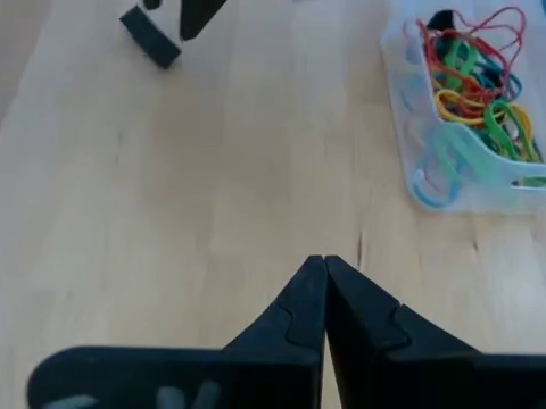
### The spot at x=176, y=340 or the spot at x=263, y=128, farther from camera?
The spot at x=263, y=128, by depth.

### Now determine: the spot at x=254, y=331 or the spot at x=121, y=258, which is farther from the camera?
The spot at x=121, y=258 lies farther out.

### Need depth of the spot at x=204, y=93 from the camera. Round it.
11 in from the camera.

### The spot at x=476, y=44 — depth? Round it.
Close to 12 in.

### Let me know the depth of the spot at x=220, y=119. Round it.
That's 10 in.

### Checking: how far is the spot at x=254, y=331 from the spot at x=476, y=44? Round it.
Roughly 13 in in a straight line.

